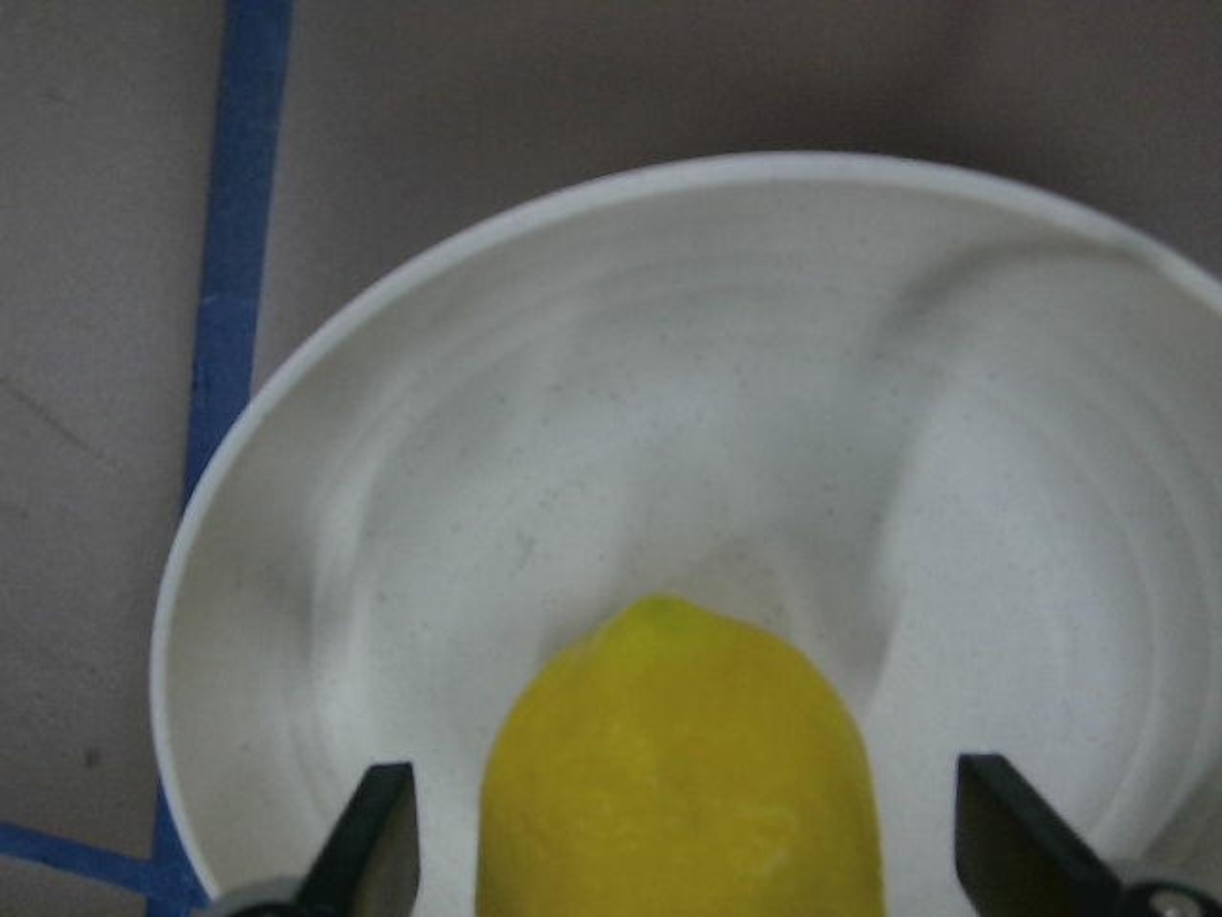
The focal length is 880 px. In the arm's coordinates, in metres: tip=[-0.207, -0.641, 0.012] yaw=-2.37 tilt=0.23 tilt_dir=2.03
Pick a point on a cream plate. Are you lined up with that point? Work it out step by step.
Cream plate: at (764, 342)
Going straight down, the gripper lands at: (682, 749)
Offset right in the picture ~ 0.012 m
Offset up in the picture ~ 0.080 m
Picture right, in the arm's axes = (cos(yaw), sin(yaw)) = (cos(-2.37), sin(-2.37)) = (-0.717, -0.697)
Picture up, in the arm's axes = (-sin(yaw), cos(yaw)) = (0.697, -0.717)
Move = offset right * picture right + offset up * picture up = 0.012 * (-0.717, -0.697) + 0.080 * (0.697, -0.717) = (0.047, -0.066) m
Goal = tip + move = (-0.207, -0.641) + (0.047, -0.066) = (-0.160, -0.707) m
Length of the move = sqrt(0.047**2 + (-0.066)**2) = 0.081 m
Lined up (within 0.02 m)? 0.081 >= 0.02, so no
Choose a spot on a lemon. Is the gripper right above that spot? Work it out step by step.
Lemon: at (676, 763)
Going straight down, the gripper lands at: (682, 749)
Offset right in the picture ~ -0.001 m
Offset up in the picture ~ 0.036 m
Picture right, in the arm's axes = (cos(yaw), sin(yaw)) = (cos(-2.37), sin(-2.37)) = (-0.717, -0.697)
Picture up, in the arm's axes = (-sin(yaw), cos(yaw)) = (0.697, -0.717)
Move = offset right * picture right + offset up * picture up = -0.001 * (-0.717, -0.697) + 0.036 * (0.697, -0.717) = (0.026, -0.025) m
Goal = tip + move = (-0.207, -0.641) + (0.026, -0.025) = (-0.181, -0.666) m
Length of the move = sqrt(0.026**2 + (-0.025)**2) = 0.036 m
Lined up (within 0.02 m)? 0.036 >= 0.02, so no
